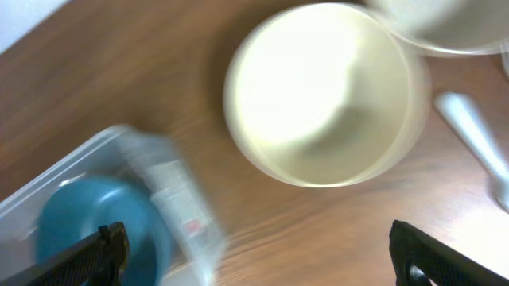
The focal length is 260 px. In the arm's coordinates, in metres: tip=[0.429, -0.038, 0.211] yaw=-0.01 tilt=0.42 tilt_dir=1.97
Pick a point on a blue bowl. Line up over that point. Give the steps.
Blue bowl: at (98, 201)
Going straight down, the gripper lands at: (282, 170)
Gap right in the picture ≈ -0.242 m
Gap up in the picture ≈ -0.054 m
Picture right, in the arm's axes = (cos(yaw), sin(yaw)) = (cos(-0.01), sin(-0.01)) = (1.000, -0.010)
Picture up, in the arm's axes = (-sin(yaw), cos(yaw)) = (0.010, 1.000)
Move = gap right × picture right + gap up × picture up = -0.242 × (1.000, -0.010) + (-0.054) × (0.010, 1.000) = (-0.243, -0.052) m
New position = tip + move = (0.429, -0.038) + (-0.243, -0.052) = (0.186, -0.090) m
Length of the move = √((-0.243)² + (-0.052)²) = 0.249 m
Already lined up (within 0.02 m)? 0.249 ≥ 0.02, so no
